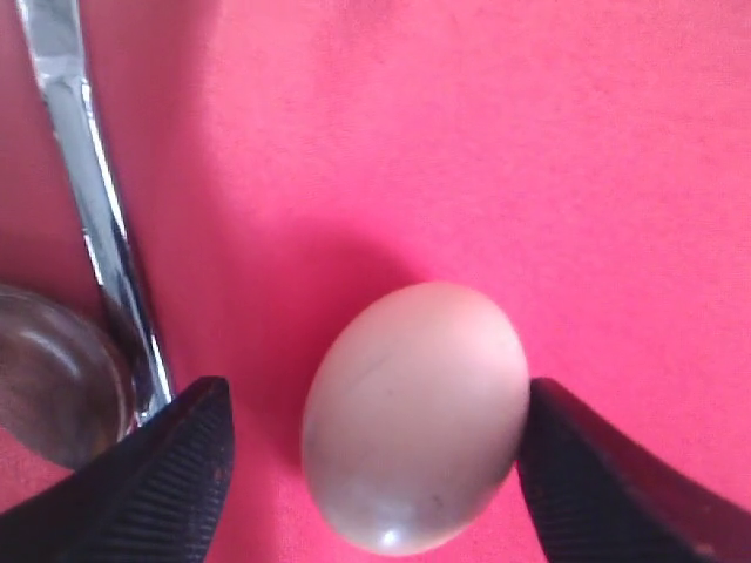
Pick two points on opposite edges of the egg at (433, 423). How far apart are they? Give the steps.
Physical span ≈ 4.0 cm
Endpoints: (311, 389), (516, 447)
Span in the image = sqrt((516 - 311)^2 + (447 - 389)^2) = 213 px
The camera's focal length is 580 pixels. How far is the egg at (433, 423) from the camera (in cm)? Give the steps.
Distance = focal length * physical span / span in the image = 580 * 4.0 / 213 = 10.9 cm
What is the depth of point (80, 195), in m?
0.128
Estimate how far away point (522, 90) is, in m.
0.110
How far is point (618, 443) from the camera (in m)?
0.090
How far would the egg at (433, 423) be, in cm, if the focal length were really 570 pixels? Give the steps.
Distance = focal length * physical span / span in the image = 570 * 4.0 / 213 = 10.7 cm
